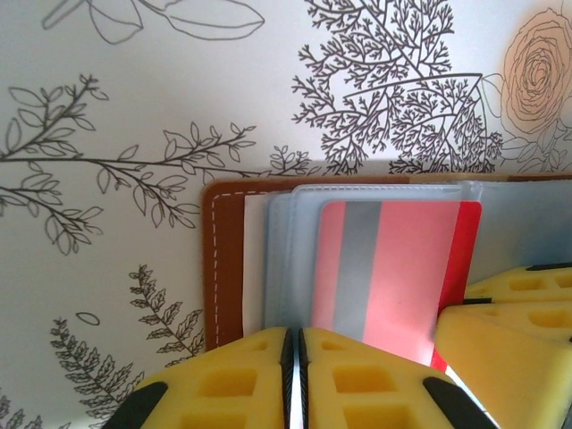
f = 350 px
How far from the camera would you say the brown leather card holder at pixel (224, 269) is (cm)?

About 8.4cm from the camera.

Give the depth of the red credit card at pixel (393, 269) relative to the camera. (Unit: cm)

It's 9.9cm away.

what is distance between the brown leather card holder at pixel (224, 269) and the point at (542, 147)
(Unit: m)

0.124m

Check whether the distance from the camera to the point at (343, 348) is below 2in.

No.

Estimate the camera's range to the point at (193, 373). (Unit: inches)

It's 2.6in away.

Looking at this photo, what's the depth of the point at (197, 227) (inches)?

The depth is 3.2in.

